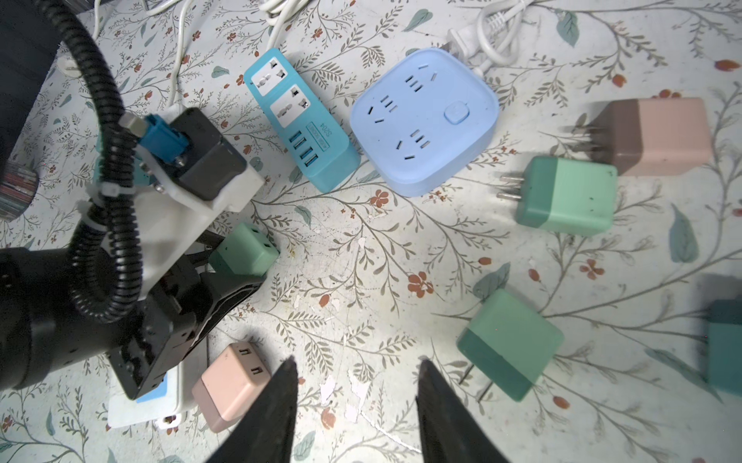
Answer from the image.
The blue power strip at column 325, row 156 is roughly 1.9 inches across.
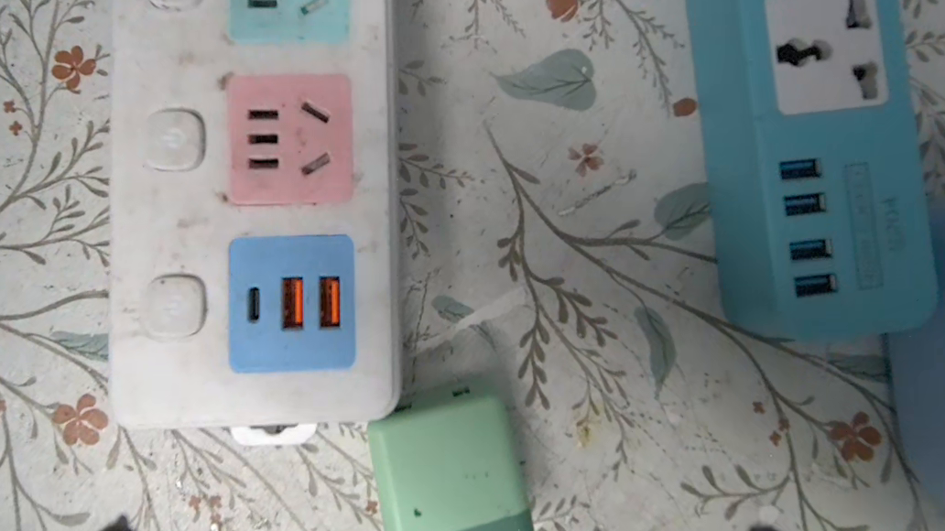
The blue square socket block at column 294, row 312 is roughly 1.3 inches across.
